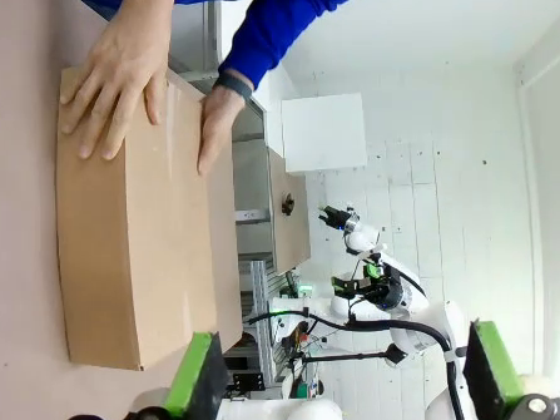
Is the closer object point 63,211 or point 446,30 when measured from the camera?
point 63,211

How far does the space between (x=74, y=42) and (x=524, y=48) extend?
3.096 meters

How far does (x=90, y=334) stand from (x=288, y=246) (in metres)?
1.902

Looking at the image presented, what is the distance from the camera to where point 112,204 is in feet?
1.549

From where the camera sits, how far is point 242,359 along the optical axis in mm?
2367

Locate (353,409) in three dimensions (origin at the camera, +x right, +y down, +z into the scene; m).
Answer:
(0.546, 1.530, 3.229)

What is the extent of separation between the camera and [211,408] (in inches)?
4.69

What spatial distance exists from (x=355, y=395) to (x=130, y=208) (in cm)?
316.9

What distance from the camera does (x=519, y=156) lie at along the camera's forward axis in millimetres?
3047

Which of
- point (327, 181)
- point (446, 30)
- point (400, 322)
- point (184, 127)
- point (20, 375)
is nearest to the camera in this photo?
point (20, 375)

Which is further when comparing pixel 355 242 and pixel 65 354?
pixel 355 242

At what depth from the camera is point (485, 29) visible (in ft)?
8.255

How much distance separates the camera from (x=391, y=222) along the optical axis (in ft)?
10.670

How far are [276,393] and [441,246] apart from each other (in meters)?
1.791

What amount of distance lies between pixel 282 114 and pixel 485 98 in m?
1.731

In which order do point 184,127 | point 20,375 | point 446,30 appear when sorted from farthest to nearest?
point 446,30
point 184,127
point 20,375

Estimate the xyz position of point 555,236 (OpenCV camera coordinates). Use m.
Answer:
(1.853, 0.190, 2.678)

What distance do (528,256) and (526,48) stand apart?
5.024ft

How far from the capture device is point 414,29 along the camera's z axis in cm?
255.7

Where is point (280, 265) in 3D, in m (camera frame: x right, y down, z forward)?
(-0.001, 0.264, 2.166)

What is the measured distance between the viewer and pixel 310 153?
90.36 inches

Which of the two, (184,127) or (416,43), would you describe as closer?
(184,127)

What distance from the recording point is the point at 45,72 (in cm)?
47.1
